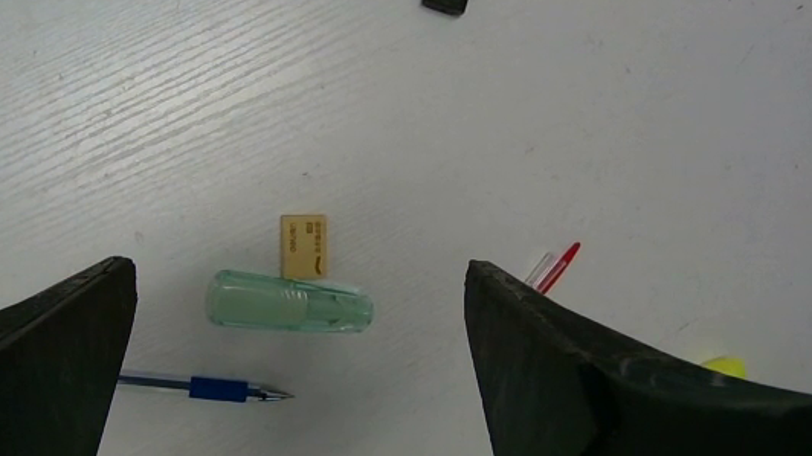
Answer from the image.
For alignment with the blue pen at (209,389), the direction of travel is left.
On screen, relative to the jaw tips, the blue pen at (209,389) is lower.
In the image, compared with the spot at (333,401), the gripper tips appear higher.
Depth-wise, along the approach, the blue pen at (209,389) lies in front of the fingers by 38 mm.
